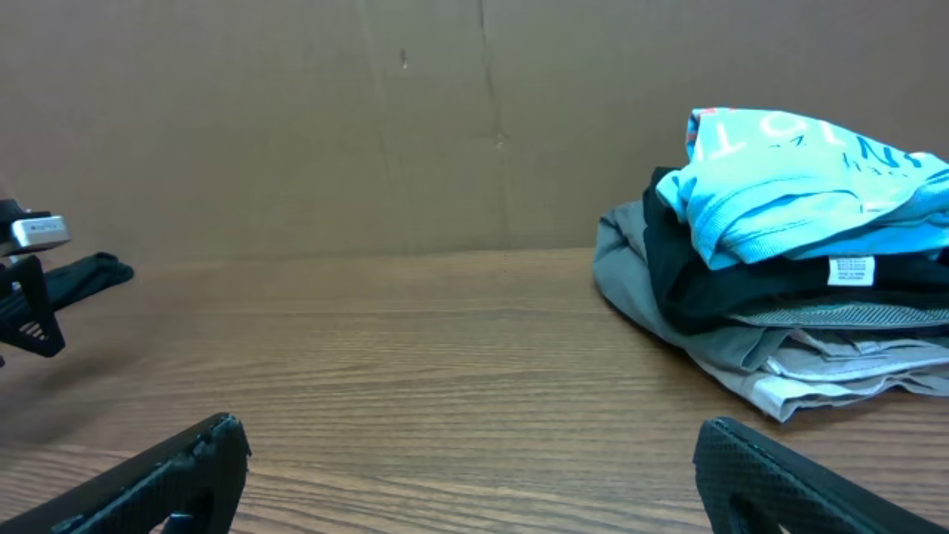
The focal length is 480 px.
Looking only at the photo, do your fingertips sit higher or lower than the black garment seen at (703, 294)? Lower
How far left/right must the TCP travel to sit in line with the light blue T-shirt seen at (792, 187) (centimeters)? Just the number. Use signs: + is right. 22
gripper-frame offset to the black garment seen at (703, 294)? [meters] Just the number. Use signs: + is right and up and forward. [0.16, -0.08, 0.22]
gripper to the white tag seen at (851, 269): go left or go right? right
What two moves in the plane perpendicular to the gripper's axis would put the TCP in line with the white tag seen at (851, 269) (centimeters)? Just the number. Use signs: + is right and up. [24, -6]
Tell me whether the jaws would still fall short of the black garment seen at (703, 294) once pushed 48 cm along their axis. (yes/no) No
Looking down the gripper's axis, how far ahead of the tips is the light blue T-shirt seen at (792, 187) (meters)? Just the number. 0.24
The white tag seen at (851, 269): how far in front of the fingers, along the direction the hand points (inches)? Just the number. 8
